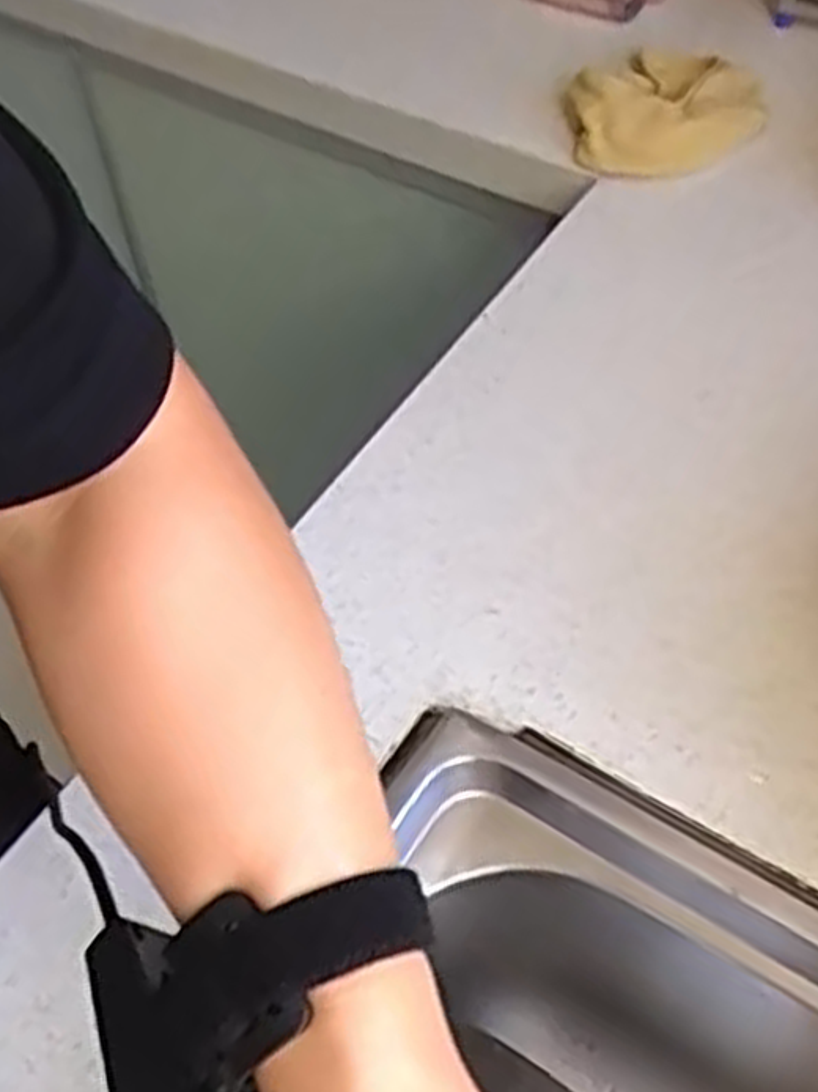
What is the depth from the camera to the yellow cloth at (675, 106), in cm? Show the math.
Edges: (563, 114), (764, 114)
True span across the line of sight ≈ 12.7 cm
Span in the image = 764 - 563 = 201 px
Focal length ≈ 1200 px
Distance = focal length · true span / span in the image = 1200 · 12.7 / 201 = 75.8 cm
